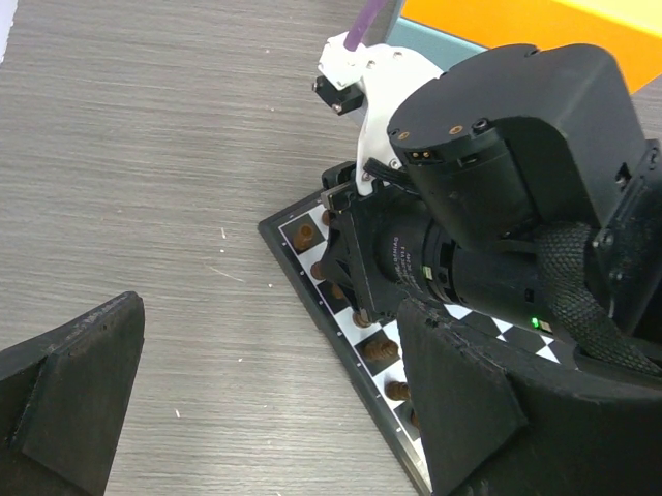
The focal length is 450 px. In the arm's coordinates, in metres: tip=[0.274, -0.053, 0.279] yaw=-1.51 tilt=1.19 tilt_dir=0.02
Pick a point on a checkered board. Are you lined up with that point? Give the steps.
Checkered board: at (372, 374)
Spot straight below the gripper: (241, 362)
Error right in the image ≈ 0.115 m
Error up in the image ≈ -0.010 m
Image right, in the arm's axes = (cos(yaw), sin(yaw)) = (cos(-1.51), sin(-1.51)) = (0.061, -0.998)
Image up, in the arm's axes = (-sin(yaw), cos(yaw)) = (0.998, 0.061)
Move = error right × image right + error up × image up = 0.115 × (0.061, -0.998) + (-0.010) × (0.998, 0.061) = (-0.003, -0.115) m
New position = tip + move = (0.274, -0.053) + (-0.003, -0.115) = (0.271, -0.168) m
Length of the move = √((-0.003)² + (-0.115)²) = 0.115 m
Lined up (within 0.02 m)? 0.115 ≥ 0.02, so no
